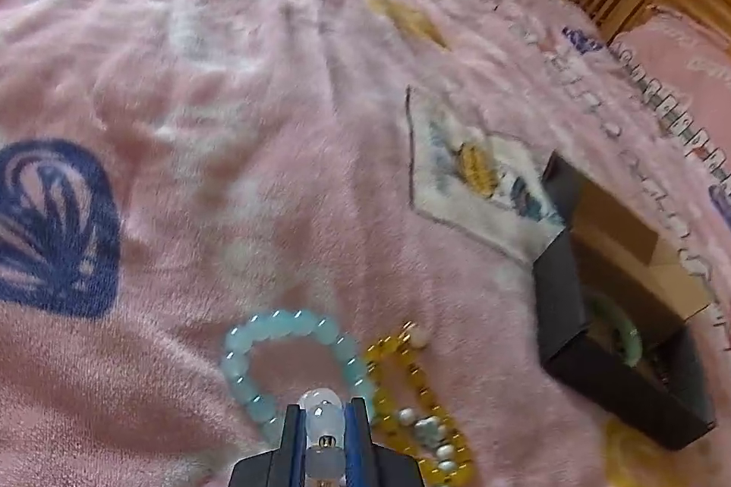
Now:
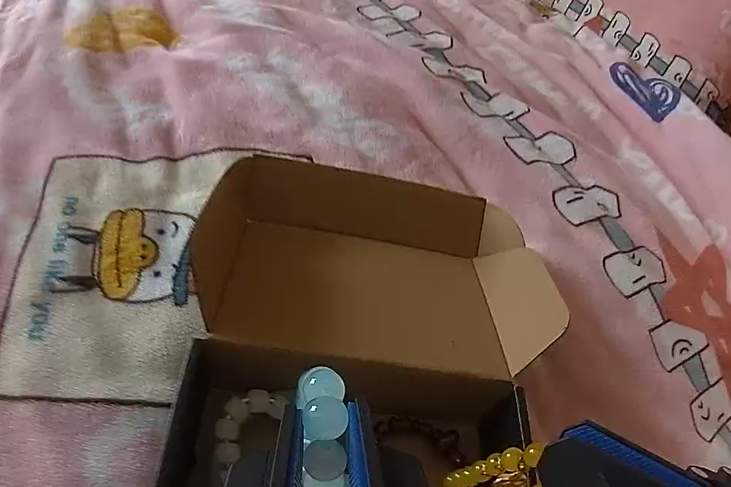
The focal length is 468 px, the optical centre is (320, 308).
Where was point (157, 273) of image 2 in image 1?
[502, 193]
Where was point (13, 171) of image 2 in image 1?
[376, 78]
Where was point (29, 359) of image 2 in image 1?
[442, 202]
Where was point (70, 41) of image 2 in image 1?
[376, 7]
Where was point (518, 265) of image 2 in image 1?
[675, 272]
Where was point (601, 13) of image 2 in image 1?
[705, 145]
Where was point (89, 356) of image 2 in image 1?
[478, 218]
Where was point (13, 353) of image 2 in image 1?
[428, 193]
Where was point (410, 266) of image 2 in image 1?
[624, 252]
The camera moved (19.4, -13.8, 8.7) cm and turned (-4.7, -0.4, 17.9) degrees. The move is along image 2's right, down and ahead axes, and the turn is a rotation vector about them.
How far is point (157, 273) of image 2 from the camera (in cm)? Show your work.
Match in image 1: (502, 193)
Lens distortion: too large to triangulate
Depth ≈ 24.1 cm
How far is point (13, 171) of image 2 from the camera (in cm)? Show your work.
Match in image 1: (376, 78)
Lens distortion: too large to triangulate
Depth ≈ 25.9 cm
